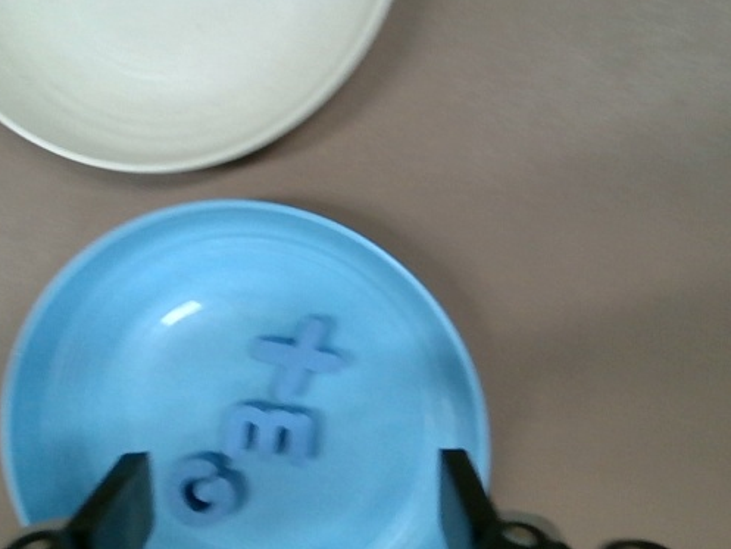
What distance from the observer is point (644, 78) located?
23.4 cm

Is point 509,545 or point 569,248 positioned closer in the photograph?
point 509,545

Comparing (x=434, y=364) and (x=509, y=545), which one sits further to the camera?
(x=434, y=364)

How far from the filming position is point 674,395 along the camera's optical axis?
0.249m

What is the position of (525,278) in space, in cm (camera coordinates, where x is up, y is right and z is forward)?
(-0.2, 6.8, 24.6)

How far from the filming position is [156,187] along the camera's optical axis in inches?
9.71

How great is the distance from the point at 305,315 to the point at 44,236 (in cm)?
12.6

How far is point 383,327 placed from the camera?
0.237 m

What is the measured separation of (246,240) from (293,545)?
0.137m

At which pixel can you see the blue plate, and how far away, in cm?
(96, 342), 24.4 cm

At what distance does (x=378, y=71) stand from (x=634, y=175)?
11.5cm

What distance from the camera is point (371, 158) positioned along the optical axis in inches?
9.52

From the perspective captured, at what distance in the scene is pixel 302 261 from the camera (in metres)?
0.234

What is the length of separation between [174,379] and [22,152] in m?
0.124

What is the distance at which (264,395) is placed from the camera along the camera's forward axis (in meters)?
0.249

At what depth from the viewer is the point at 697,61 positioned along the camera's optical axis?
233 millimetres

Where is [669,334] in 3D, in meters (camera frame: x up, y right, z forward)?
(-0.025, 0.128, 0.246)

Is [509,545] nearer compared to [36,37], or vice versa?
[509,545]
